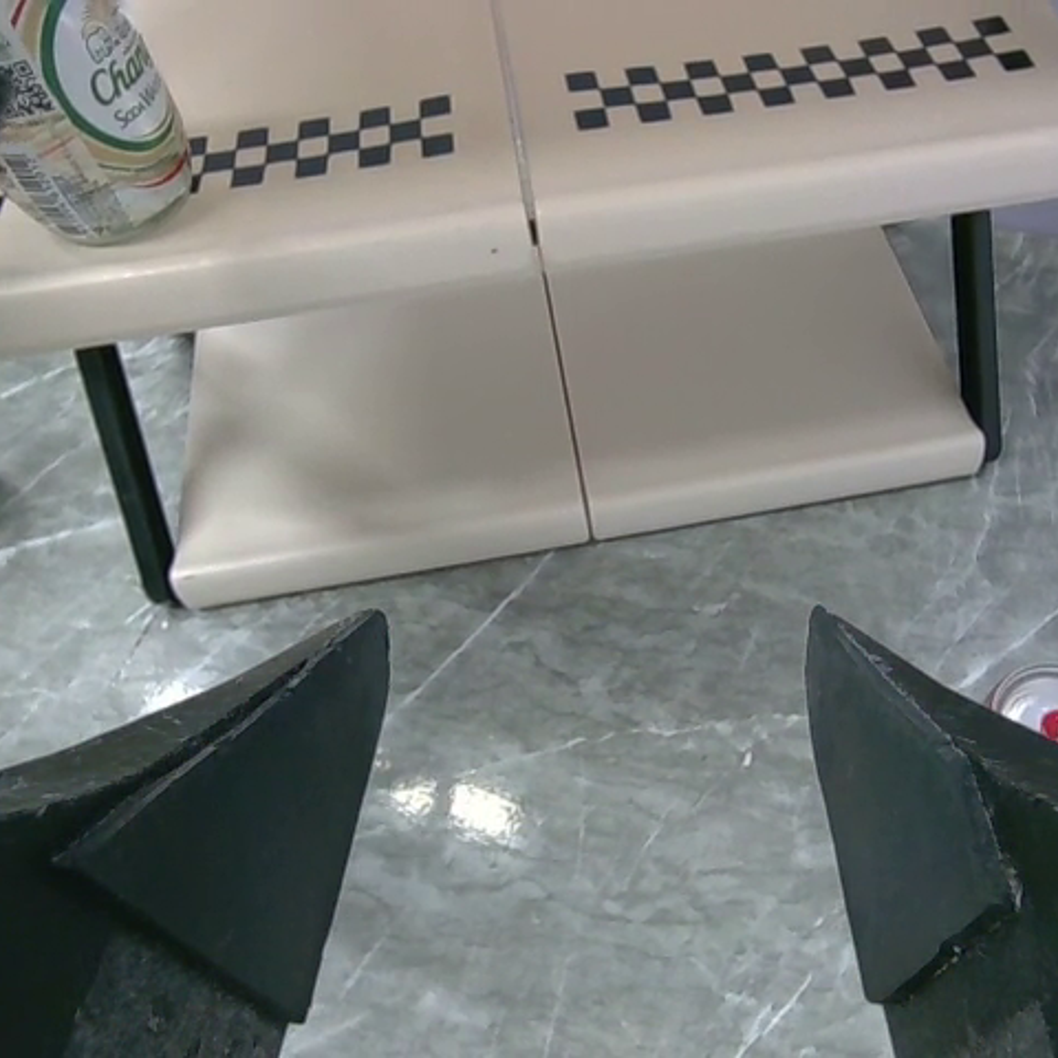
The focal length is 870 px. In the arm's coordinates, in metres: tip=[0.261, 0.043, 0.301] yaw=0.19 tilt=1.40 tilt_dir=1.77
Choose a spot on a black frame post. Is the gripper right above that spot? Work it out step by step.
Black frame post: pixel (104, 375)
Where the gripper would land: (651, 883)
Error right in the picture ≈ -0.277 m
Error up in the picture ≈ 0.229 m
Picture right, in the arm's axes = (cos(yaw), sin(yaw)) = (cos(0.19), sin(0.19)) = (0.982, 0.189)
Picture up, in the arm's axes = (-sin(yaw), cos(yaw)) = (-0.189, 0.982)
Move = error right × picture right + error up × picture up = -0.277 × (0.982, 0.189) + 0.229 × (-0.189, 0.982) = (-0.315, 0.173) m
Goal = tip + move = (0.261, 0.043) + (-0.315, 0.173) = (-0.054, 0.216) m
Distance to move = √((-0.315)² + 0.173²) = 0.359 m
Lined up (within 0.02 m)? 0.359 ≥ 0.02, so no
